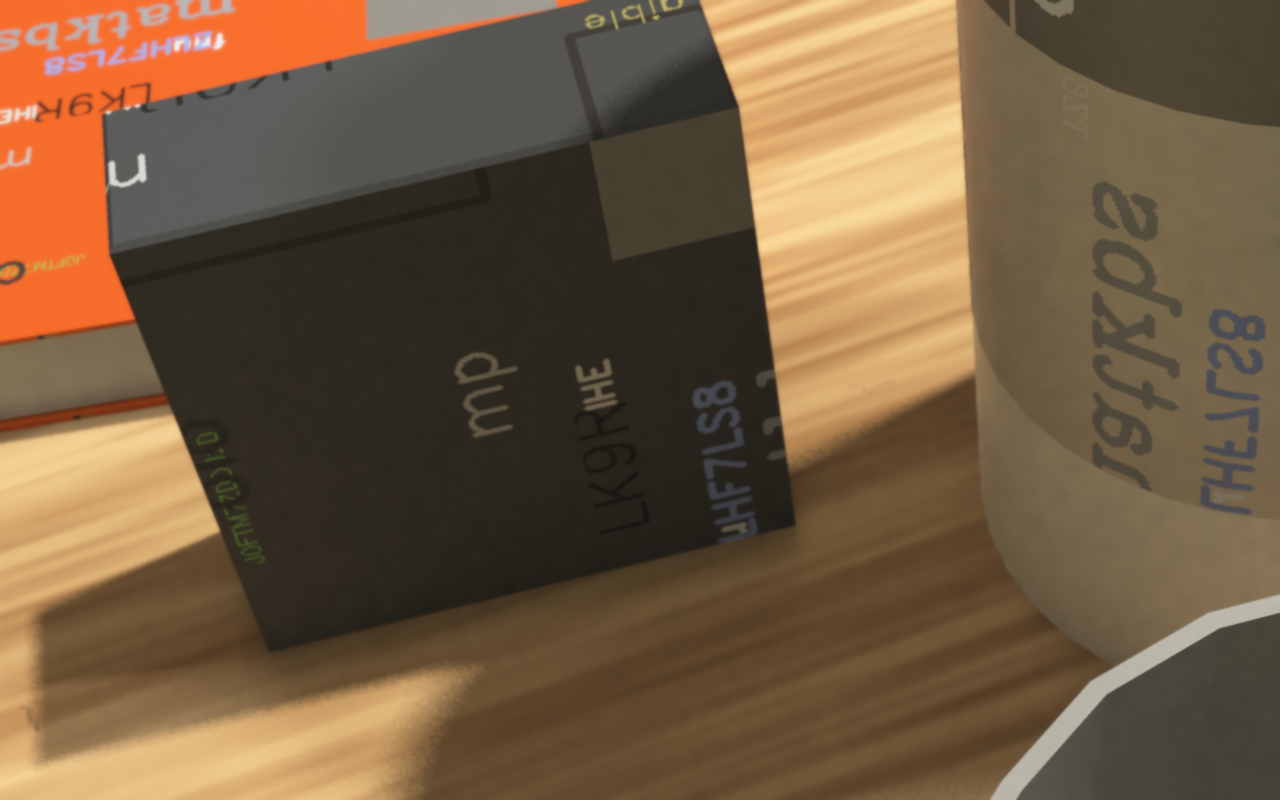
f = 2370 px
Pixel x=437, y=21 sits 430mm from the camera.
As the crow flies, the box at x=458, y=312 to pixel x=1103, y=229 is 88mm.
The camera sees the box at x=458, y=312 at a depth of 317mm.
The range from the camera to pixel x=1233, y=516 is 300mm.
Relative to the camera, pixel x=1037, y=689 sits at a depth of 334mm.
